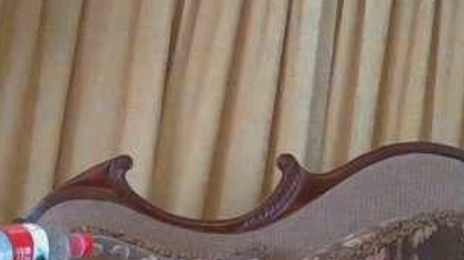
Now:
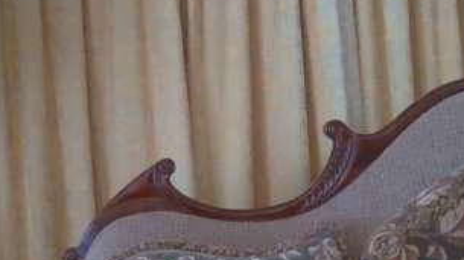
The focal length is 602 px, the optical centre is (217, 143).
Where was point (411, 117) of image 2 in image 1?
[358, 167]
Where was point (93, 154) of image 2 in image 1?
[62, 139]
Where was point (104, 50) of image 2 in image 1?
[94, 45]
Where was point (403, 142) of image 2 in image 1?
[345, 187]
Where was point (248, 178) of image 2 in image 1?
[200, 191]
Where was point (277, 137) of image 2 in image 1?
[236, 161]
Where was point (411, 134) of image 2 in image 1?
[354, 182]
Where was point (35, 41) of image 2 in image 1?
[32, 22]
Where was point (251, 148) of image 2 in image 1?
[210, 165]
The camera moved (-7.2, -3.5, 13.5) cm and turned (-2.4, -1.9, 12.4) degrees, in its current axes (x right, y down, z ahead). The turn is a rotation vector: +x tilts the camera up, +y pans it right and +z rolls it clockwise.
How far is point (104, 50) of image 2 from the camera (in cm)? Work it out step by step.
Match in image 1: (94, 45)
Lens distortion: small
With the camera's turn undone = (94, 45) rotated by (2.4, 1.9, -12.4) degrees = (93, 47)
Shift in x = 93 - 104 = -11 px
Pixels from centre = 93 - 217 = -124 px
Depth = (focal length * move right - pixels from centre * move ahead) / shift = (602 * (-7.2) - (-124) * 13.5) / (-11) = (-4334.4 - (-1674)) / (-11) = -2660.4 / (-11) = 241.9 cm
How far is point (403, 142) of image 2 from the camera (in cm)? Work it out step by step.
Match in image 1: (345, 187)
Lens distortion: small
With the camera's turn undone = (345, 187) rotated by (2.4, 1.9, -12.4) degrees = (370, 131)
Shift in x = 370 - 403 = -33 px
Pixels from centre = 370 - 217 = 153 px
Depth = (focal length * move right - pixels from centre * move ahead) / shift = (602 * (-7.2) - 153 * 13.5) / (-33) = (-4334.4 - 2065.5) / (-33) = -6399.9 / (-33) = 193.9 cm
